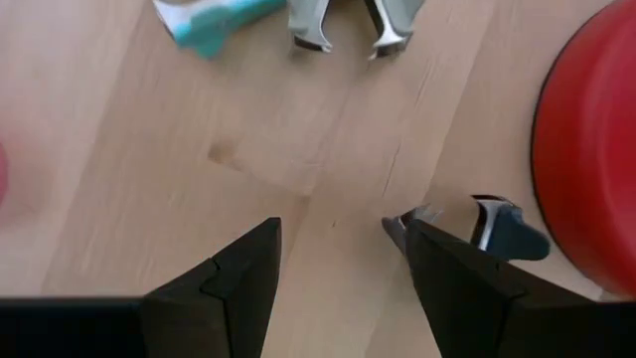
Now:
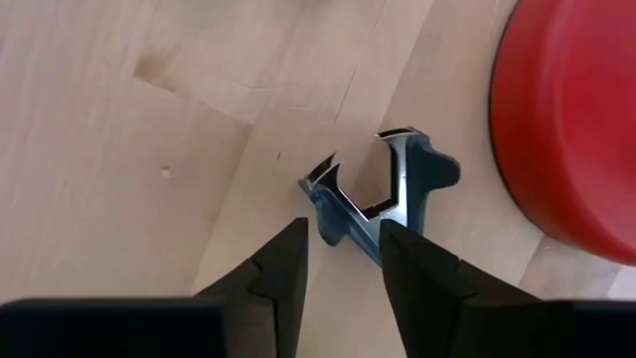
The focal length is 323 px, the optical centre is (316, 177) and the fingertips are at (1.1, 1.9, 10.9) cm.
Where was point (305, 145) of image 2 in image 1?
[357, 214]
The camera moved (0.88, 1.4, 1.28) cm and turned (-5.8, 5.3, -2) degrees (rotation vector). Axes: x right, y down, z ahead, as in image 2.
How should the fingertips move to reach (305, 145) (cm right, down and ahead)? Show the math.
Same point in image 1: (357, 214)
Lens distortion: small
Without the rotation = (357, 214) rotated by (5.8, -5.3, 2) degrees = (326, 182)
Parallax in y = 182 - 145 = 37 px
Pixels from centre = 182 - 177 = 5 px
Depth = (focal length × move down - pixels from centre × move ahead) / parallax = (323 × 1.4 - 5 × 1.28) / 37 = (452.2 - 6.4) / 37 = 445.8 / 37 = 12.0 cm
Right of the camera = (x - centre x) × depth / focal length = (305 - 316) × 12.0 / 323 = -0.4 cm
Down from the camera = (y - centre y) × depth / focal length = (145 - 177) × 12.0 / 323 = -1.2 cm
From the fingertips = (right, down, depth) - fingertips = (-0.4, -1.2, 12.0) - (1.1, 1.9, 10.9) = (-1.5, -3.1, 1.1) cm
Between the fingers? no
